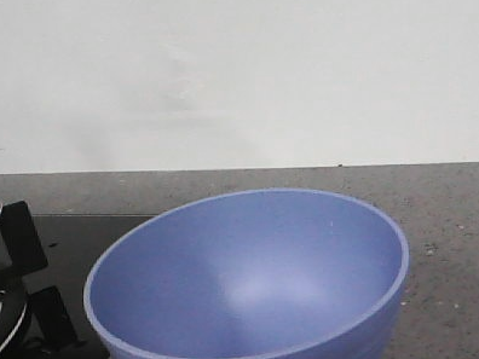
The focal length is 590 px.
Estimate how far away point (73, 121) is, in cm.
56.4
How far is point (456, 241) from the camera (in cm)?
40.8
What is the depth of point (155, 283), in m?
0.318
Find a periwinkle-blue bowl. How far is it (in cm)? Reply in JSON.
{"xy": [234, 293], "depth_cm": 34.6}
